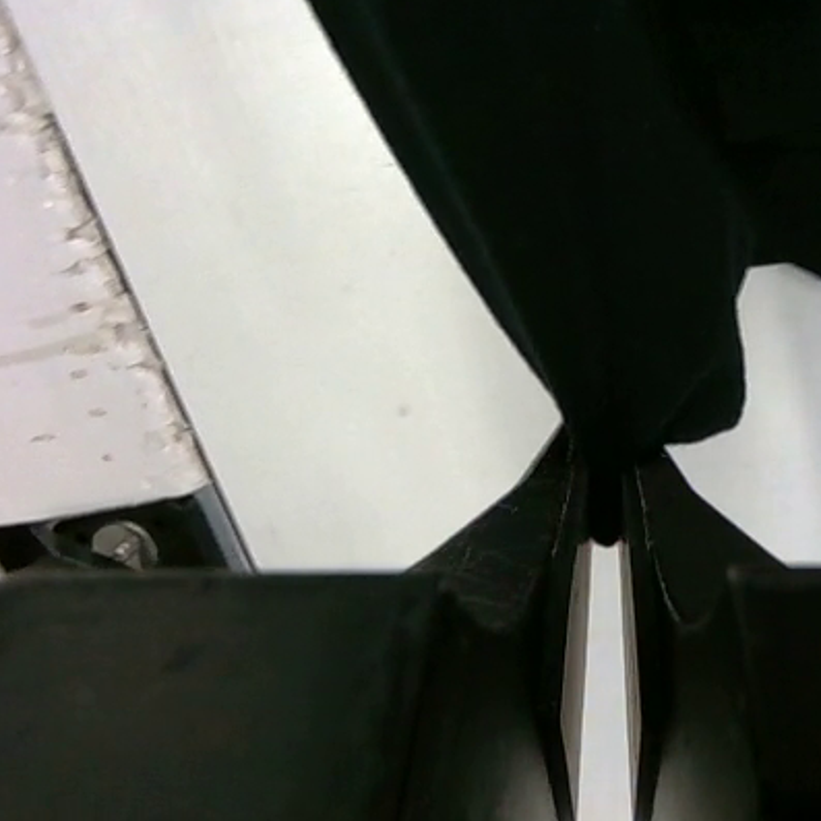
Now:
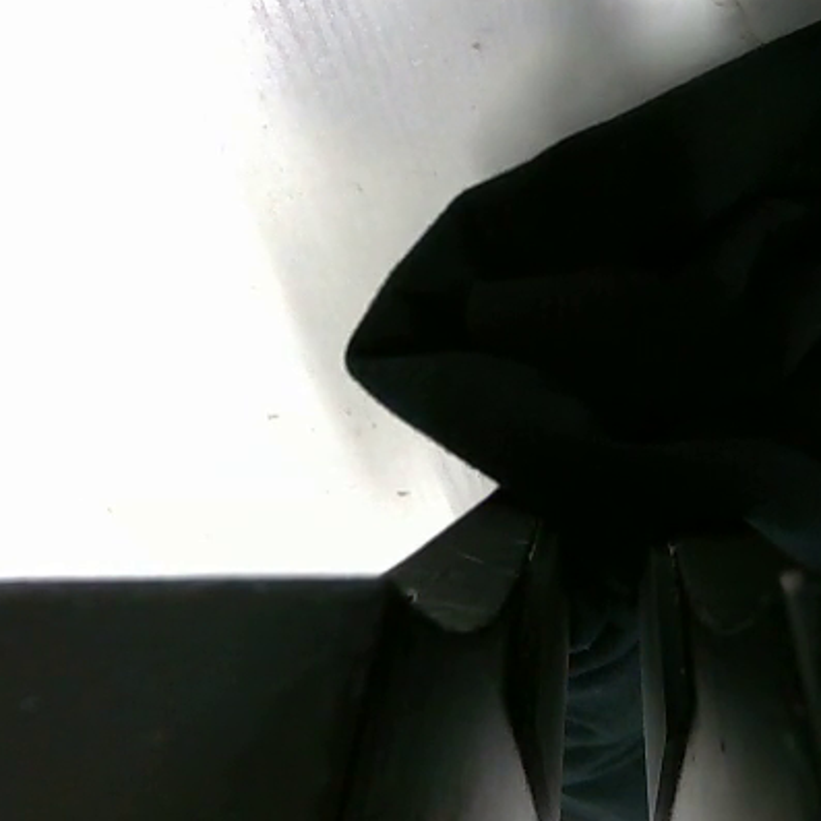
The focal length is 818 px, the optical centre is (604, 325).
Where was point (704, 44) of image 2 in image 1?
out of view
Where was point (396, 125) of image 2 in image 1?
out of view
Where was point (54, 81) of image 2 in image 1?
out of view
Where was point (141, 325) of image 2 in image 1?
out of view
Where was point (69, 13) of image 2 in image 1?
out of view
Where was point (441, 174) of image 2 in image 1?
out of view
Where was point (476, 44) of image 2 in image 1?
out of view
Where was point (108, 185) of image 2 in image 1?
out of view
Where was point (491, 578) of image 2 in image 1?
on the gripper
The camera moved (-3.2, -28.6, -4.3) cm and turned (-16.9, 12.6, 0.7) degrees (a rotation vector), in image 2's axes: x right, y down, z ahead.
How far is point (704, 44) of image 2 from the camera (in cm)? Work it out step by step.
In image 1: out of view, so can't triangulate
Depth ~ 15.3 cm
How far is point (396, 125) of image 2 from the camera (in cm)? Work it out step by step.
In image 1: out of view, so can't triangulate
Depth ~ 15.6 cm
